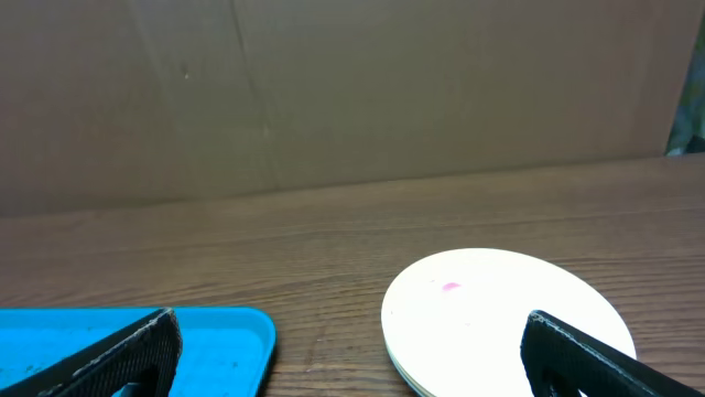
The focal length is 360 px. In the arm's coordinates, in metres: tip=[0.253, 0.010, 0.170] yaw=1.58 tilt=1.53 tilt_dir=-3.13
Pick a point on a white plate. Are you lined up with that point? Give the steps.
White plate: pixel (464, 297)
Spot straight below the gripper: below the image
Offset right in the image ≈ 0.086 m
Offset up in the image ≈ 0.188 m
Image right, in the arm's axes = (cos(yaw), sin(yaw)) = (cos(1.58), sin(1.58)) = (-0.009, 1.000)
Image up, in the arm's axes = (-sin(yaw), cos(yaw)) = (-1.000, -0.009)
Move = offset right · image right + offset up · image up = 0.086 · (-0.009, 1.000) + 0.188 · (-1.000, -0.009) = (-0.189, 0.084) m
Goal = tip + move = (0.253, 0.010) + (-0.189, 0.084) = (0.064, 0.094) m
Distance to move = √((-0.189)² + 0.084²) = 0.207 m
Lined up (within 0.02 m)? 0.207 ≥ 0.02, so no
